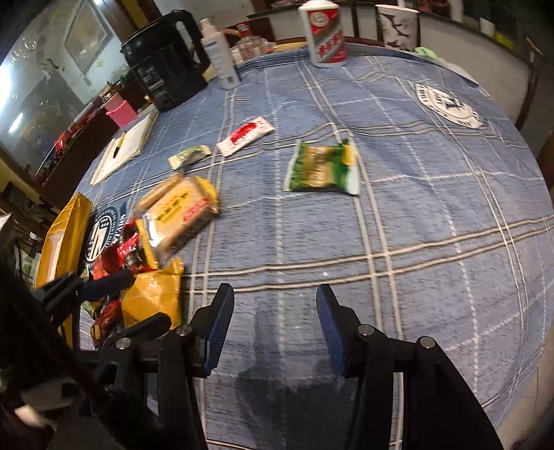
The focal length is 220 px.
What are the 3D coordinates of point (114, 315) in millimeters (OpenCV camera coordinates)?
(-183, 99, 176)

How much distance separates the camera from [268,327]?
5.72 inches

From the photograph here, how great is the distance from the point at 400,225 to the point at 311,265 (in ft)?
0.26

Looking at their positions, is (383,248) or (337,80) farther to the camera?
(337,80)

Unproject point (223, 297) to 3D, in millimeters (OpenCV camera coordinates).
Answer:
(-27, 36, 102)

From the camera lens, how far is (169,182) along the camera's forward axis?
9.18 inches

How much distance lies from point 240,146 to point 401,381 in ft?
0.93

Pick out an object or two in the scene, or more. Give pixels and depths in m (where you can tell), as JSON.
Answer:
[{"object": "notebook", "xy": [125, 150], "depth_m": 0.378}, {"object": "yellow-rimmed tray", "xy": [65, 224]}, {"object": "black kettle", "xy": [165, 73], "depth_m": 0.346}, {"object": "green packet", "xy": [322, 168], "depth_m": 0.182}]

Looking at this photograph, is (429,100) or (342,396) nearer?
(342,396)

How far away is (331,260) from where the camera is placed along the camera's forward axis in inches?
6.26

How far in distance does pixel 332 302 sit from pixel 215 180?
7.52 inches

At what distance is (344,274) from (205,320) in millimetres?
106

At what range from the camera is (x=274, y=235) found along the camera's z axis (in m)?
0.18

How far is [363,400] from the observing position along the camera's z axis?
0.04m

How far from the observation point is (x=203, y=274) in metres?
0.18

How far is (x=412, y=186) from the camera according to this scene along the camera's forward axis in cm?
17.0

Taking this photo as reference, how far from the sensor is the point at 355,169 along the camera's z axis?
180mm

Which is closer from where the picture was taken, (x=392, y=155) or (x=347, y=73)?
(x=392, y=155)
